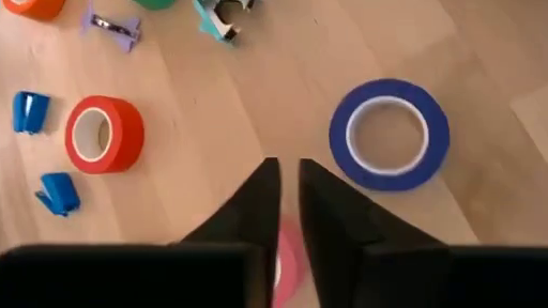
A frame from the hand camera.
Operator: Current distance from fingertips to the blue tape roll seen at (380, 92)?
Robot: 10.8 cm
